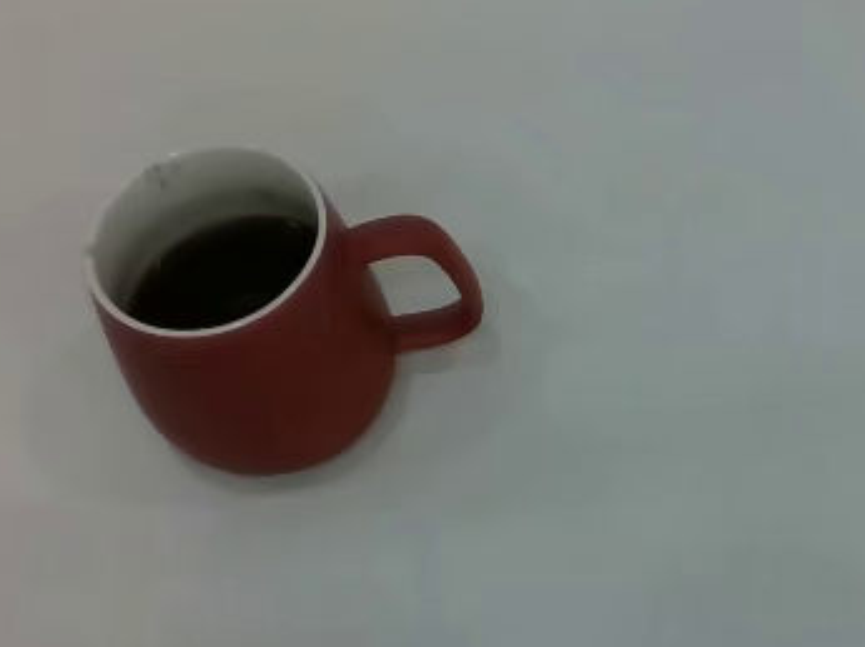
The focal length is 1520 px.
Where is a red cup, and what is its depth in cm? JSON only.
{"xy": [272, 392], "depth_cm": 46.5}
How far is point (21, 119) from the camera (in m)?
0.570
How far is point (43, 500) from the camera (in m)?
0.491
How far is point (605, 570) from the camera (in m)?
0.471
